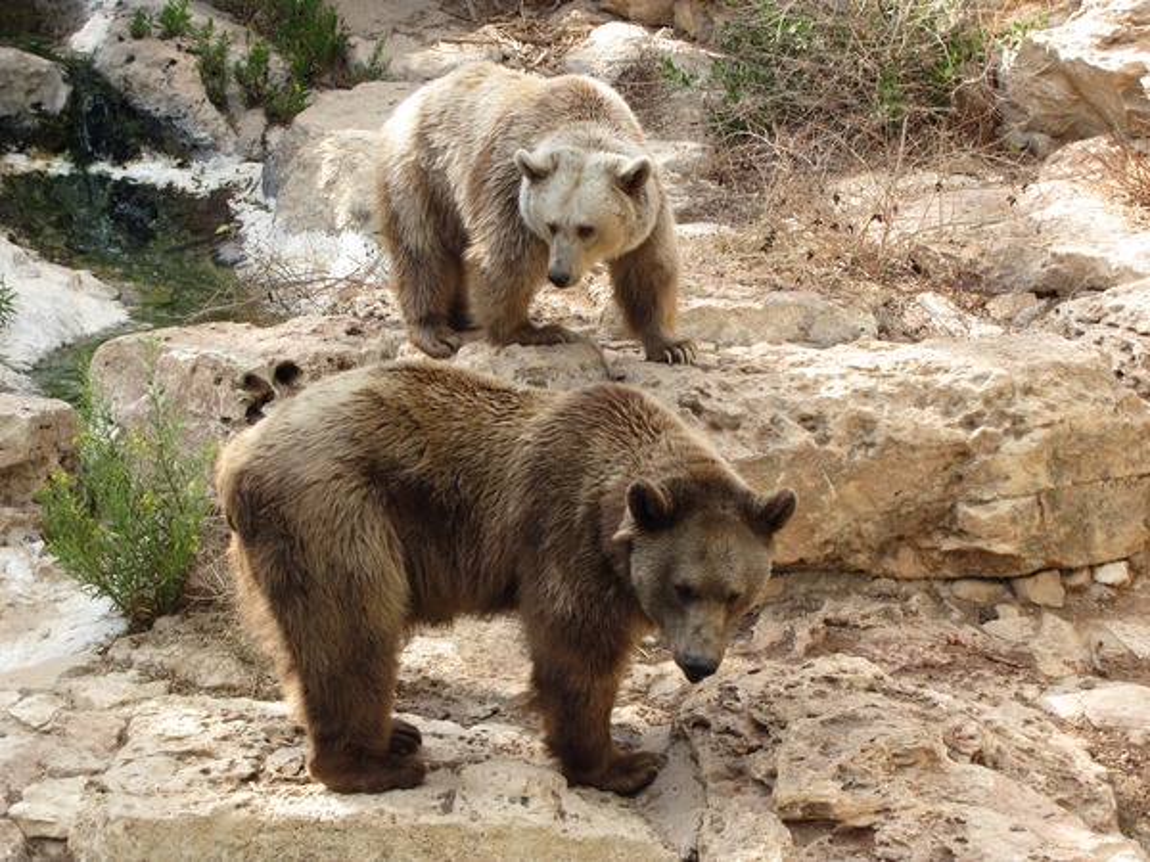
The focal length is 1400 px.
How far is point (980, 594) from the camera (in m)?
6.914
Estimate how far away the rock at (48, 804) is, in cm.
514.5
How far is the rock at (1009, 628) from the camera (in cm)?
660.5
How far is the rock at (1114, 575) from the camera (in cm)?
700.0
